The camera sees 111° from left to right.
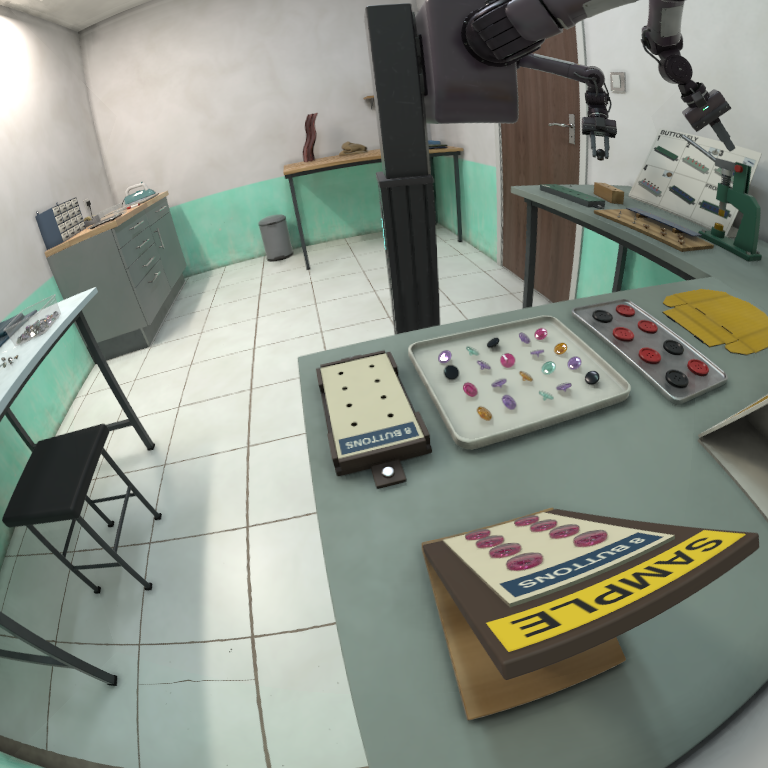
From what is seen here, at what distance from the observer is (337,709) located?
723mm

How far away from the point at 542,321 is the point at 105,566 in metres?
1.294

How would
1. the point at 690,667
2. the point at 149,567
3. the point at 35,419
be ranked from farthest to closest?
the point at 35,419
the point at 149,567
the point at 690,667

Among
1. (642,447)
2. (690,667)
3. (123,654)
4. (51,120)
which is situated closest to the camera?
(690,667)

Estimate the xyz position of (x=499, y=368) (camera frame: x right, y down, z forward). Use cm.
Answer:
(11.8, -1.6, 39.2)

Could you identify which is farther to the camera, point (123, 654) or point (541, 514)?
point (123, 654)

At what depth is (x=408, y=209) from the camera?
30.95 inches

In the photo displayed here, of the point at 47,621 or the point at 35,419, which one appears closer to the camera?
the point at 47,621

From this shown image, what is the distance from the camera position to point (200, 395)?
5.914 feet

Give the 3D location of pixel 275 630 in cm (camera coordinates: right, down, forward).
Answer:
(-29.4, 66.9, 90.3)

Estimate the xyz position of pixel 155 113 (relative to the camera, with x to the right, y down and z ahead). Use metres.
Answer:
(-1.935, -2.291, 2.406)

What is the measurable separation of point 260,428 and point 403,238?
1053 mm

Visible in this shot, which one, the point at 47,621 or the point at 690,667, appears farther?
the point at 47,621

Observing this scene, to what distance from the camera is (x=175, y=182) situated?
282.4 centimetres

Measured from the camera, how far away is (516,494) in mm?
276

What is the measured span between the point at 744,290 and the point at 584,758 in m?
0.768

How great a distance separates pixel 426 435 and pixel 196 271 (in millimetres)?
3708

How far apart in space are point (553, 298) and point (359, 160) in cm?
164.2

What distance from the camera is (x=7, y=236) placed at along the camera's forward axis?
1361 mm

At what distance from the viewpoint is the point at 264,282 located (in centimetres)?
288.4

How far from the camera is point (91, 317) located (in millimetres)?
2069

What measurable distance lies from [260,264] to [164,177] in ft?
4.031

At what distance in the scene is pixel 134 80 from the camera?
216.1cm
